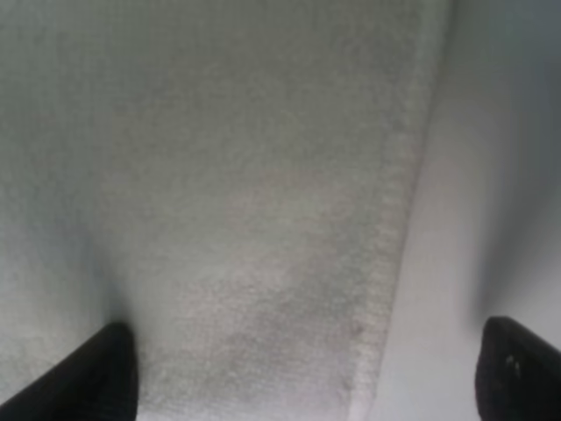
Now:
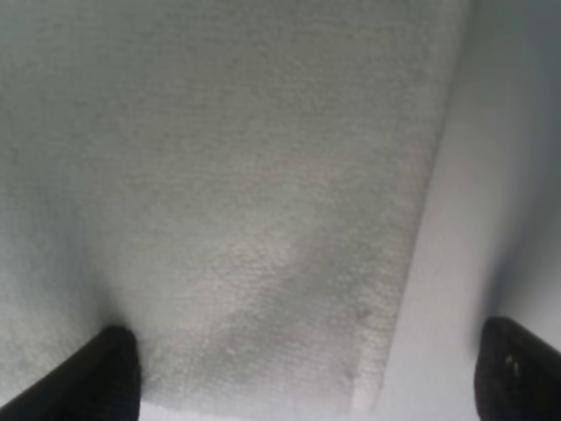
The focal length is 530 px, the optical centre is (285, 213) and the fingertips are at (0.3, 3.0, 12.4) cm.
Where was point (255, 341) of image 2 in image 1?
[255, 363]
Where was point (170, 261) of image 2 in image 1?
[174, 285]
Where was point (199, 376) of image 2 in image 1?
[203, 397]
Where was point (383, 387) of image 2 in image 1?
[377, 395]
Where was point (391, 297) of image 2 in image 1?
[381, 315]
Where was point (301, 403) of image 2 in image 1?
[303, 415]
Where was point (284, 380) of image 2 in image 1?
[286, 396]
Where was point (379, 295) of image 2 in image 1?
[370, 313]
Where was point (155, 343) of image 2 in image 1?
[161, 363]
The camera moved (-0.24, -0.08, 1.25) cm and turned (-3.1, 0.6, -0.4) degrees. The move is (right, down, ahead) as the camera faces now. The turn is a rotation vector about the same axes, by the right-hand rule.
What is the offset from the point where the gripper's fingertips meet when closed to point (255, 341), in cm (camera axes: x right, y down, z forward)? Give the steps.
In image 1: (255, 363)
Lens distortion: small
With the camera's turn undone = (255, 363) rotated by (3.1, -0.6, 0.4) degrees = (249, 332)
Parallax in y = 332 − 341 = -9 px, too small to triangulate
Depth by eye ≈ 11.6 cm
Right of the camera = (x − centre x) × depth ÷ focal length = (255 − 285) × 11.6 ÷ 530 = -0.7 cm
Down from the camera = (y − centre y) × depth ÷ focal length = (341 − 213) × 11.6 ÷ 530 = 2.8 cm
Offset = (right, down, depth) − fingertips = (-0.7, 2.8, 11.6) − (0.3, 3.0, 12.4) = (-1.0, -0.2, -0.8) cm
Between the fingers? yes
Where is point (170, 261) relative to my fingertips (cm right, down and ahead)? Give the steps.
In image 1: (174, 285)
Lens distortion: small
With the camera's turn undone = (174, 285) rotated by (3.1, -0.6, 0.4) degrees = (168, 255)
Parallax in y = 255 − 261 = -6 px, too small to triangulate
Depth by eye ≈ 10.8 cm
Right of the camera = (x − centre x) × depth ÷ focal length = (170 − 285) × 10.8 ÷ 530 = -2.3 cm
Down from the camera = (y − centre y) × depth ÷ focal length = (261 − 213) × 10.8 ÷ 530 = 1.0 cm
Offset = (right, down, depth) − fingertips = (-2.3, 1.0, 10.8) − (0.3, 3.0, 12.4) = (-2.6, -2.0, -1.6) cm
Between the fingers? no
